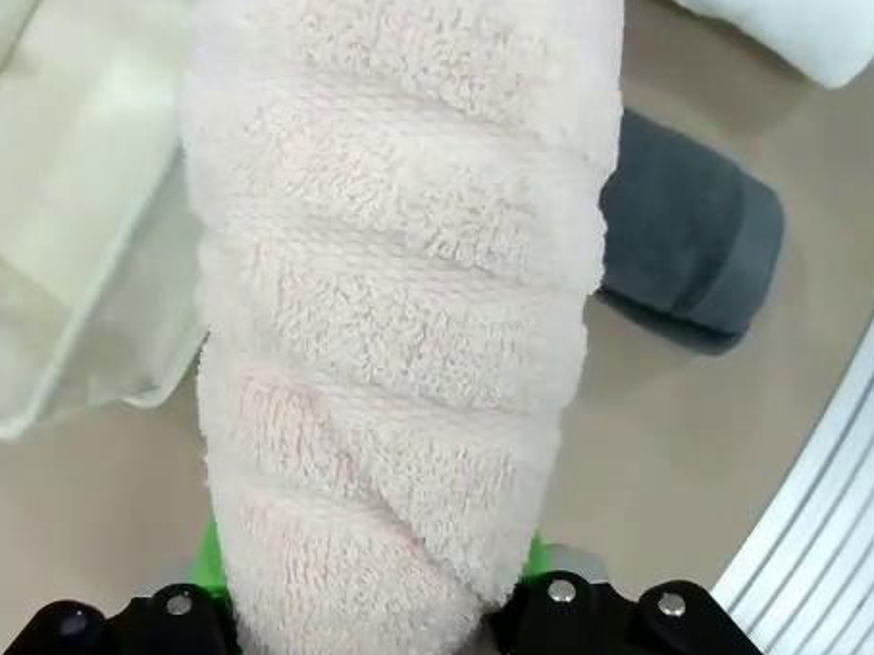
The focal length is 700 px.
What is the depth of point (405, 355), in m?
0.087
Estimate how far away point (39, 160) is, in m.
0.380
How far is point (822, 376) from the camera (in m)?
0.324
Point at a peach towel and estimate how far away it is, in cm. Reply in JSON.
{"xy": [401, 288], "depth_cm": 8.5}
